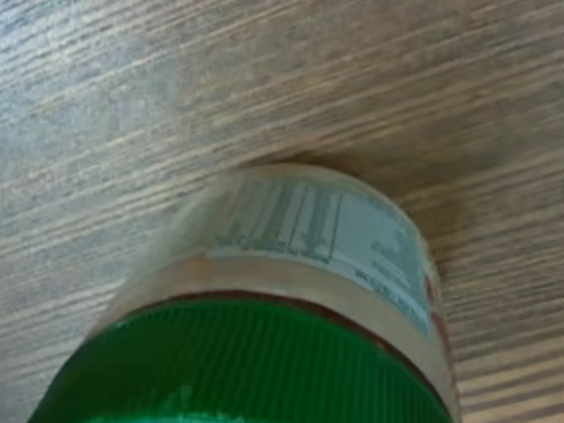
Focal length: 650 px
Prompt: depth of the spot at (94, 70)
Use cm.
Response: 14.5cm

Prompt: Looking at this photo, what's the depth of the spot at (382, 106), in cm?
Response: 13.8cm

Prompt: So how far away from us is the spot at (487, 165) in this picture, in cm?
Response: 14.0cm

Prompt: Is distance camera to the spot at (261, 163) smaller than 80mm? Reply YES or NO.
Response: NO

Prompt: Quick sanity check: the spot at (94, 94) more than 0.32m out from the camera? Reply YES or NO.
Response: NO

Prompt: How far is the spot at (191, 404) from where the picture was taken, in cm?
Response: 6.4cm

